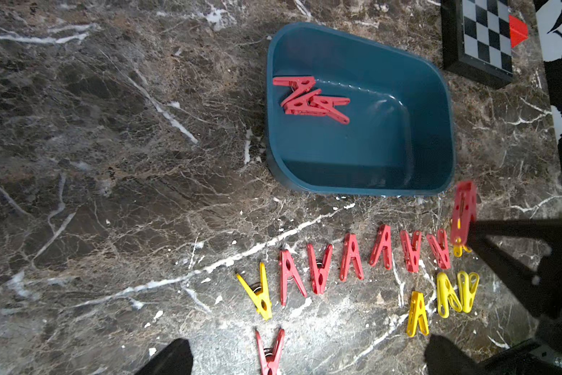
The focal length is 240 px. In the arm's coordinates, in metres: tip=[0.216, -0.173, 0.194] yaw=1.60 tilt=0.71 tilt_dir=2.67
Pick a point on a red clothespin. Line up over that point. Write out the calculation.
Red clothespin: at (269, 356)
Where the gripper would land: (242, 285)
Gap right in the image ≈ 0.033 m
Gap up in the image ≈ -0.072 m
Image right, in the arm's axes = (cos(yaw), sin(yaw)) = (cos(1.60), sin(1.60)) = (-0.029, 1.000)
Image up, in the arm's axes = (-sin(yaw), cos(yaw)) = (-1.000, -0.029)
Move = gap right * image right + gap up * image up = 0.033 * (-0.029, 1.000) + (-0.072) * (-1.000, -0.029) = (0.071, 0.035) m
Goal = tip + move = (0.216, -0.173) + (0.071, 0.035) = (0.287, -0.138) m
Distance to move = sqrt(0.071^2 + 0.035^2) = 0.079 m
Lined up before the move (within 0.02 m)? 0.079 >= 0.02, so no
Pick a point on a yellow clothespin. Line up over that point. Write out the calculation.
Yellow clothespin: at (260, 298)
Where the gripper would land: (242, 285)
Gap right in the image ≈ 0.019 m
Gap up in the image ≈ -0.013 m
Image right, in the arm's axes = (cos(yaw), sin(yaw)) = (cos(1.60), sin(1.60)) = (-0.029, 1.000)
Image up, in the arm's axes = (-sin(yaw), cos(yaw)) = (-1.000, -0.029)
Move = gap right * image right + gap up * image up = 0.019 * (-0.029, 1.000) + (-0.013) * (-1.000, -0.029) = (0.012, 0.019) m
Goal = tip + move = (0.216, -0.173) + (0.012, 0.019) = (0.228, -0.154) m
Distance to move = sqrt(0.012^2 + 0.019^2) = 0.022 m
Lined up before the move (within 0.02 m)? 0.022 >= 0.02, so no
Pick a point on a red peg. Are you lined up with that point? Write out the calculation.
Red peg: at (351, 254)
Where the gripper would land: (242, 285)
Gap right in the image ≈ 0.132 m
Gap up in the image ≈ 0.028 m
Image right, in the arm's axes = (cos(yaw), sin(yaw)) = (cos(1.60), sin(1.60)) = (-0.029, 1.000)
Image up, in the arm's axes = (-sin(yaw), cos(yaw)) = (-1.000, -0.029)
Move = gap right * image right + gap up * image up = 0.132 * (-0.029, 1.000) + 0.028 * (-1.000, -0.029) = (-0.032, 0.131) m
Goal = tip + move = (0.216, -0.173) + (-0.032, 0.131) = (0.184, -0.042) m
Distance to move = sqrt((-0.032)^2 + 0.131^2) = 0.135 m
Lined up (within 0.02 m)? 0.135 >= 0.02, so no
